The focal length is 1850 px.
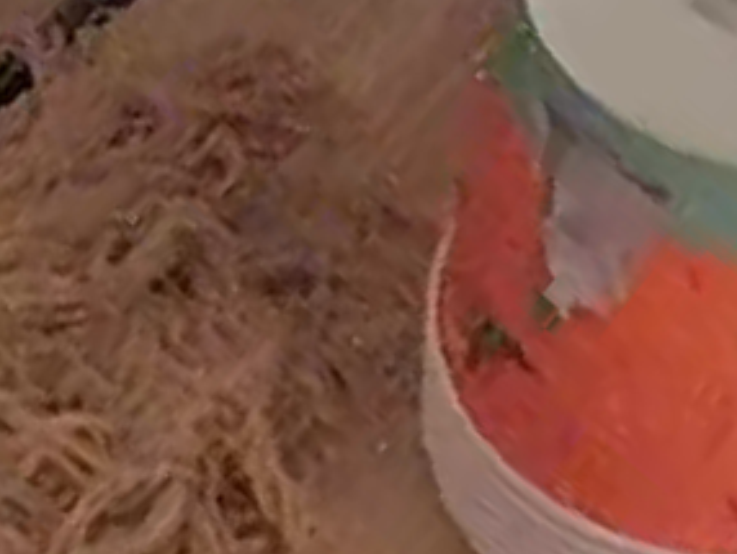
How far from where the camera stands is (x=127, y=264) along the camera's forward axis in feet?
1.858

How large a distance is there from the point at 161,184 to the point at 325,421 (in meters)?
0.100

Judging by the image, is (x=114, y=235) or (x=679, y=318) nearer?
(x=679, y=318)

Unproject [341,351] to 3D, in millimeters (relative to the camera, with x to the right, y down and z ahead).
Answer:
(-8, 23, 570)

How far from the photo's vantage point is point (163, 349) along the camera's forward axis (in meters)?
0.542

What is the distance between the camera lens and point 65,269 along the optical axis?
1.831ft

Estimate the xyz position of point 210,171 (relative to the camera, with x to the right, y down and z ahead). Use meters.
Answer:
(-0.052, -0.035, 0.606)

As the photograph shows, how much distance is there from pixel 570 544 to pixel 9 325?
17.2cm

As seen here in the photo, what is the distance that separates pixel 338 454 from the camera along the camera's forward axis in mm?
550

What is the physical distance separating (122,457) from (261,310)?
0.080 m

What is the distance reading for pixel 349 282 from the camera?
1.936ft

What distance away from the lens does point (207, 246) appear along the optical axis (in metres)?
0.583

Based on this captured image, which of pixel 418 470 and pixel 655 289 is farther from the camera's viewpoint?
pixel 418 470

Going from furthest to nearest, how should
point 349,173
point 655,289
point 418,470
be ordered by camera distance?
point 349,173 → point 418,470 → point 655,289

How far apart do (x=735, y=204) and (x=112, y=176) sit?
0.248 metres

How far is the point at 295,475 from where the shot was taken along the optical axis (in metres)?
0.542

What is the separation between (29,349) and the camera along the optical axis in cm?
53.0

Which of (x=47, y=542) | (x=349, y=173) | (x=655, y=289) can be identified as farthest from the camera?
(x=349, y=173)

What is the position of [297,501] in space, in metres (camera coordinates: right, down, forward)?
(-0.021, 0.065, 0.538)

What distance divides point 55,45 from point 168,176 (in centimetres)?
10.1

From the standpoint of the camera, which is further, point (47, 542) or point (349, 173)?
point (349, 173)

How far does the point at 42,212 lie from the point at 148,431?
0.095 meters

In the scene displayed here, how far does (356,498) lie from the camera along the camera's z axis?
54.5cm
